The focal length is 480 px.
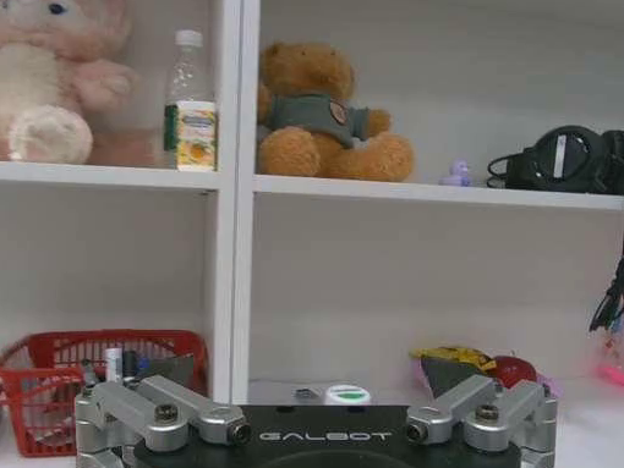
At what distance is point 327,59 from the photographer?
663 millimetres

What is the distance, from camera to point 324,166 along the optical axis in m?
0.645

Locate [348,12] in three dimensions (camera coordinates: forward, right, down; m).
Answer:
(0.788, 0.057, -0.356)

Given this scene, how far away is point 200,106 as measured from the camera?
0.531 metres

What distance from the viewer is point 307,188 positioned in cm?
53.7

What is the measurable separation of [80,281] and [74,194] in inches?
5.11

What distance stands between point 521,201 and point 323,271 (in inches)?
12.81

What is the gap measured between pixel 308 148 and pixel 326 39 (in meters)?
0.316

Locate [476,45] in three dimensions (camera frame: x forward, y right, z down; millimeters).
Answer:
(856, 284, -326)

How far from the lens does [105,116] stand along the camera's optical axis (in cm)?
67.4

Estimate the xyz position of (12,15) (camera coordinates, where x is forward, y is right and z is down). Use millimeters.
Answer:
(554, -354, -260)

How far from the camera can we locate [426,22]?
0.827 metres

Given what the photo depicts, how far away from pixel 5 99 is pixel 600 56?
985 millimetres

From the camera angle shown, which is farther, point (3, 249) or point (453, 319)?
point (453, 319)

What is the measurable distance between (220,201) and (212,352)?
180mm

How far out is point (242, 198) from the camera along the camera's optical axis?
519 mm

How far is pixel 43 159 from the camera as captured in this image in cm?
47.9

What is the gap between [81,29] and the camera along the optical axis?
58.3cm

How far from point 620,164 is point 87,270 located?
0.765 m

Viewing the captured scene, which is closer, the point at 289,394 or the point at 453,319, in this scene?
the point at 289,394
